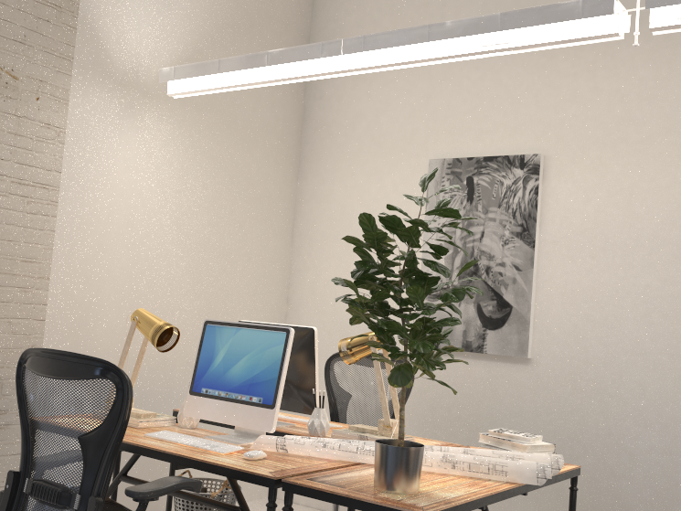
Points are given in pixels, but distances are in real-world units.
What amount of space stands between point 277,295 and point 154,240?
1206 mm

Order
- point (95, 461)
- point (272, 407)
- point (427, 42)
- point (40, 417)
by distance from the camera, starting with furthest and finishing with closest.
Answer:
1. point (427, 42)
2. point (272, 407)
3. point (40, 417)
4. point (95, 461)

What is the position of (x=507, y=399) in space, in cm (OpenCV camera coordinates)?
(97, 84, 474)

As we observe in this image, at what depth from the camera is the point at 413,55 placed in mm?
3469

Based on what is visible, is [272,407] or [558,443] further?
[558,443]

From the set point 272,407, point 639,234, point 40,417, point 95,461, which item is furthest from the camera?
point 639,234

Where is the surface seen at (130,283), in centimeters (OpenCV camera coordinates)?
(-119, 16, 456)

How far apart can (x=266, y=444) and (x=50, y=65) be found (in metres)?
2.31

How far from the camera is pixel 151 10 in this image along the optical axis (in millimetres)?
4638

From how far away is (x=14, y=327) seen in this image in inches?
156

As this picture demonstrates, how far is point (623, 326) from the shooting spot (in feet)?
14.5

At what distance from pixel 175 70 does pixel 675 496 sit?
3.38m

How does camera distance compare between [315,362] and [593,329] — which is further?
[593,329]

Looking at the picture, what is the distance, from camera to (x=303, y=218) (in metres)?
5.74

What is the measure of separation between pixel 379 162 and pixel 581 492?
239 cm

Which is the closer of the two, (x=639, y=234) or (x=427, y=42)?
(x=427, y=42)

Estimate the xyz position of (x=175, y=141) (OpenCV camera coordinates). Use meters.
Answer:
(-0.99, -0.68, 4.82)

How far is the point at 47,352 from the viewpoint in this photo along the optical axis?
2.65m

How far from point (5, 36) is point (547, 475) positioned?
315 centimetres

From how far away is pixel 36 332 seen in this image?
4058mm

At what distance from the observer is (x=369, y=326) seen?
8.37 feet

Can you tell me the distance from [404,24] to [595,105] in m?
1.46

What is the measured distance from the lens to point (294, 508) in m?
5.36
